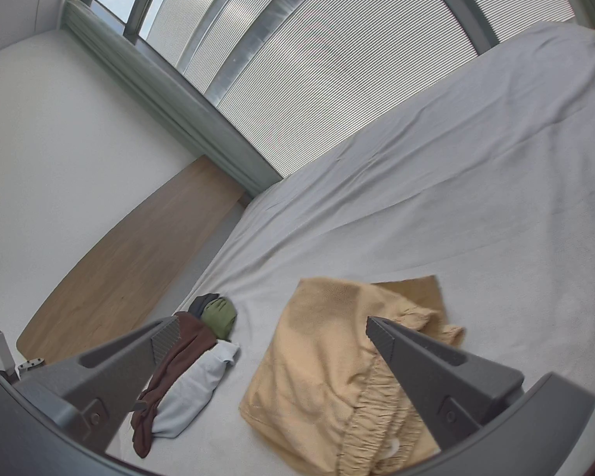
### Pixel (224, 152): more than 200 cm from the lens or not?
No.

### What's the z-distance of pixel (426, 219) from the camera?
28.5 cm.

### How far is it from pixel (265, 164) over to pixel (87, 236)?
108.3 cm.

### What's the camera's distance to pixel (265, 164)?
121.0 cm.

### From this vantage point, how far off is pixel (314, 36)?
70.1 cm.

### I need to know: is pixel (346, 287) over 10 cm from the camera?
Yes.

